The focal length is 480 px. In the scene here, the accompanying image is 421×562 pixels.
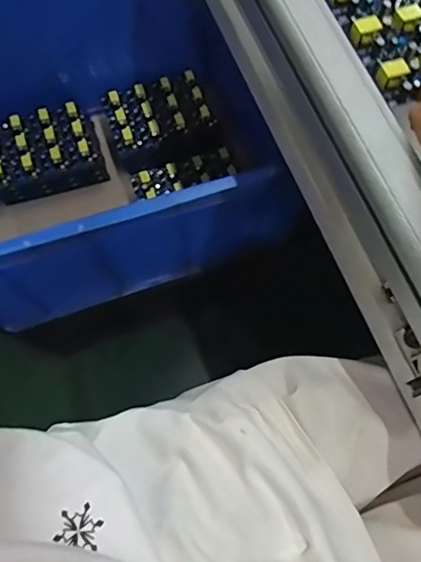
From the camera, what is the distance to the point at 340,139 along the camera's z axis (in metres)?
0.380

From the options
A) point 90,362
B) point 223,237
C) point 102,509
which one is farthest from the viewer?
point 90,362

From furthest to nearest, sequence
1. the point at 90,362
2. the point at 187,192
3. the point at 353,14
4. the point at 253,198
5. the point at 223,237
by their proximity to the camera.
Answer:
the point at 90,362 → the point at 223,237 → the point at 253,198 → the point at 187,192 → the point at 353,14

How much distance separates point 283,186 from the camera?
2.322 feet

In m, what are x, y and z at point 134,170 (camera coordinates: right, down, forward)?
(-0.134, -0.197, 0.875)

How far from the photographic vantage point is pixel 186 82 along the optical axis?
2.989 feet

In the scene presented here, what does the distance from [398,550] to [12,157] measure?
814 millimetres

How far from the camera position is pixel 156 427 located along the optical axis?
0.429 metres

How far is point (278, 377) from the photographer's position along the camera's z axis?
0.463 m

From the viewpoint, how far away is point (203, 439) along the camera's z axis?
41.7 centimetres

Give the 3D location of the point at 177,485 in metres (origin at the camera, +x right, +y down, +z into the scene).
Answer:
(-0.027, 0.168, 0.399)

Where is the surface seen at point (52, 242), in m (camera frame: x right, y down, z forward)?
(-0.186, -0.045, 0.591)

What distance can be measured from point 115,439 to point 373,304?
0.266 meters

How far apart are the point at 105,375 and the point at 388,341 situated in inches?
31.74

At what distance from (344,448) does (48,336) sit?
811 mm

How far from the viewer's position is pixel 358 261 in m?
0.463

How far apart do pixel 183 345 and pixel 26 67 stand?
643 mm

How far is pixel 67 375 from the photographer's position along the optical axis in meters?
1.111

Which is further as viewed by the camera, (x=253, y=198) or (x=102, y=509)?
(x=253, y=198)

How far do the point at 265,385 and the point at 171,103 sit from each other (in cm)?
62.7

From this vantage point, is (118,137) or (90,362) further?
(90,362)

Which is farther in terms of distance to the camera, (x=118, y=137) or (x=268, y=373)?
(x=118, y=137)

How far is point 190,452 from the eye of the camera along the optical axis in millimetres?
412
